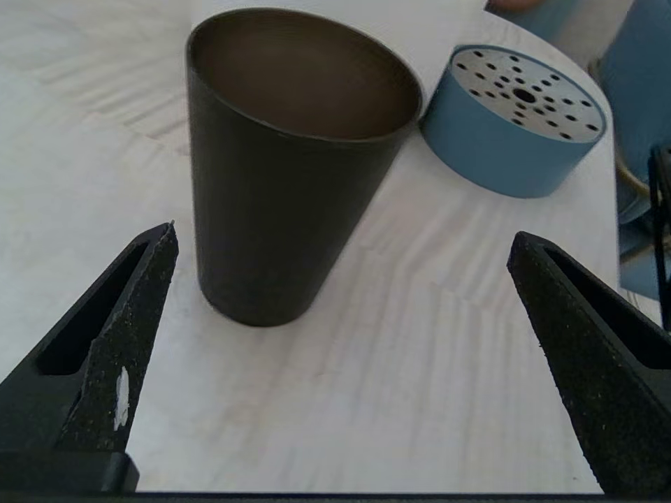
Less than 20 centimeters from the camera: is that where the spot at pixel (466, 179) is? -> No
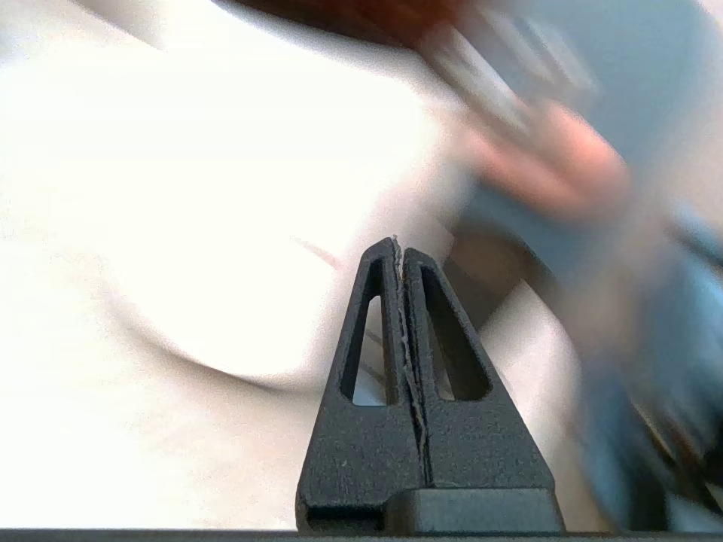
Less than 30 centimeters from the camera: is that where the spot at pixel (7, 175) is? -> No
